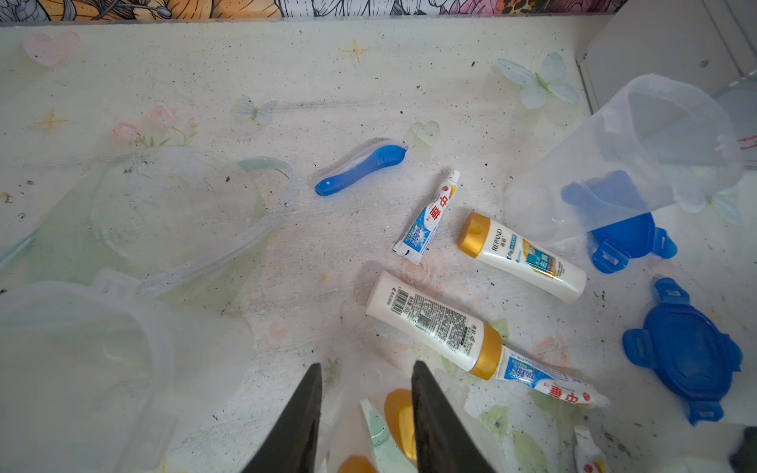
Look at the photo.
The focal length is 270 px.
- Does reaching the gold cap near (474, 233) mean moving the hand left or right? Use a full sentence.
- The side of the gripper that the gold cap near (474, 233) is on is the right.
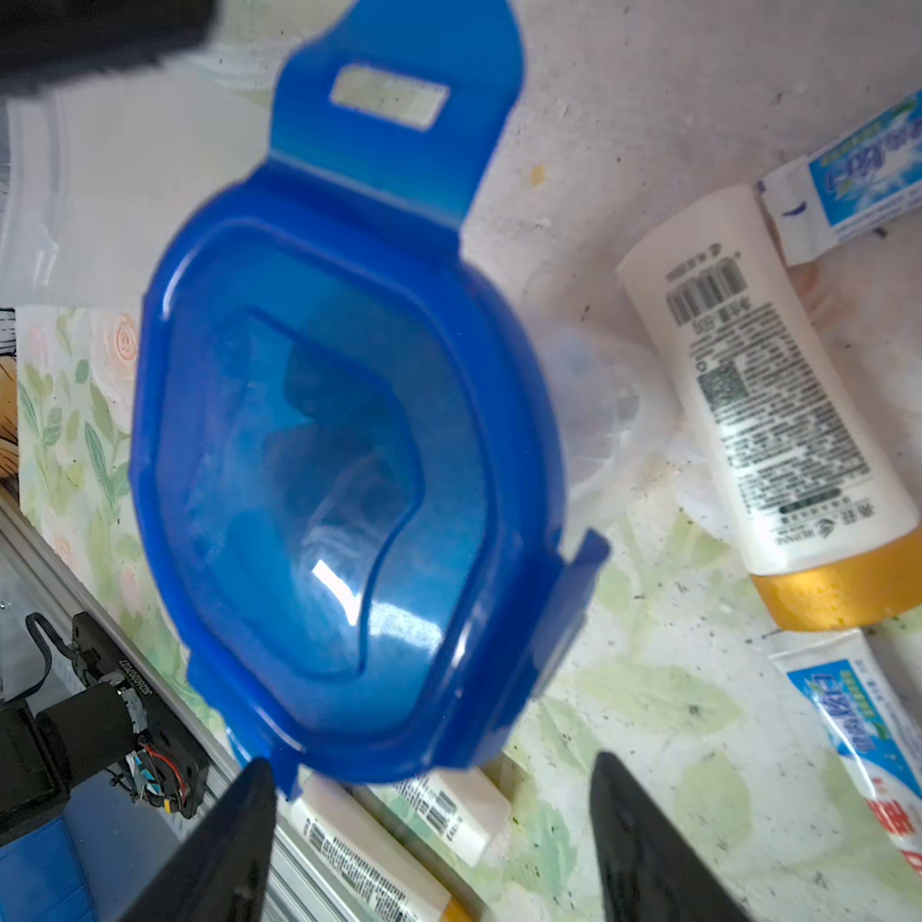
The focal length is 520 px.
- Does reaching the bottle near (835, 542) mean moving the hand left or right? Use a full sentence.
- The side of the gripper that the bottle near (835, 542) is on is the right.
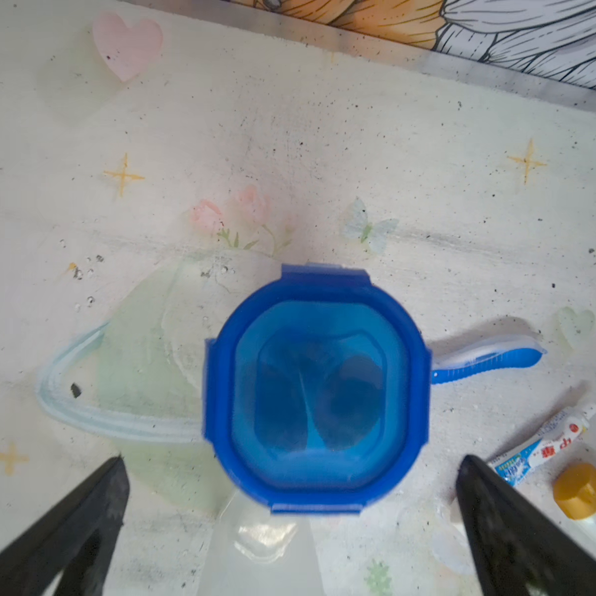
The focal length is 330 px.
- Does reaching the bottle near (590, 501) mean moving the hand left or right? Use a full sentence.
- The side of the gripper that the bottle near (590, 501) is on is the right.
